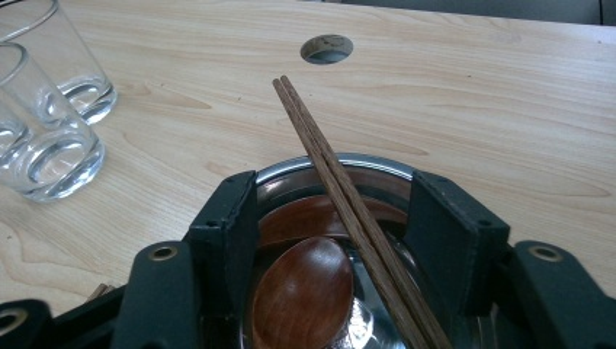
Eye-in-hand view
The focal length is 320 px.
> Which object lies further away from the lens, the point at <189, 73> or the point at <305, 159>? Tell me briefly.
the point at <189, 73>
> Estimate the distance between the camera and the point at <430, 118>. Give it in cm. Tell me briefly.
The depth is 22.6 cm.
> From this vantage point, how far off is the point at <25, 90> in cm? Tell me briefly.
Approximately 18.2 cm.
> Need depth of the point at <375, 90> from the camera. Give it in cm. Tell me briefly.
Close to 25.2 cm.
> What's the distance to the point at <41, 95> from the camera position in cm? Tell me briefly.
Estimated at 19.2 cm.
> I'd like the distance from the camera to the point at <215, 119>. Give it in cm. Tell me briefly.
The depth is 25.6 cm.
